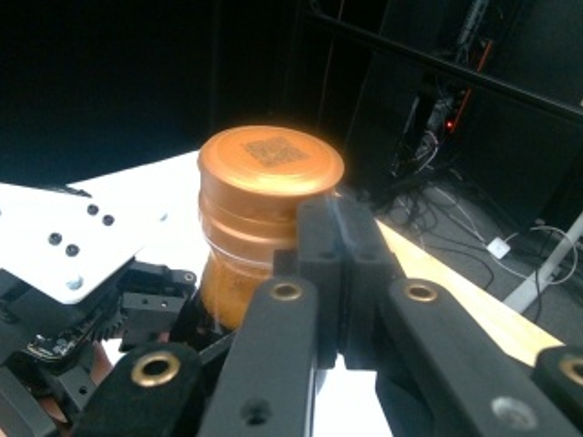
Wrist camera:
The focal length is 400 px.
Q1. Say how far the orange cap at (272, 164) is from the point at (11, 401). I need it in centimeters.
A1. 11.5 centimeters

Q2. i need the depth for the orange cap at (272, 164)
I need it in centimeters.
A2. 10.0 centimeters

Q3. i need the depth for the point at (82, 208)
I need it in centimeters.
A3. 15.1 centimeters

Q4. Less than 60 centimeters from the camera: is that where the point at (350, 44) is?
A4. no

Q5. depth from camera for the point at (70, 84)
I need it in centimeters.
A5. 120.6 centimeters

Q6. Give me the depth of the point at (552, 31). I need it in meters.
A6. 1.490 meters

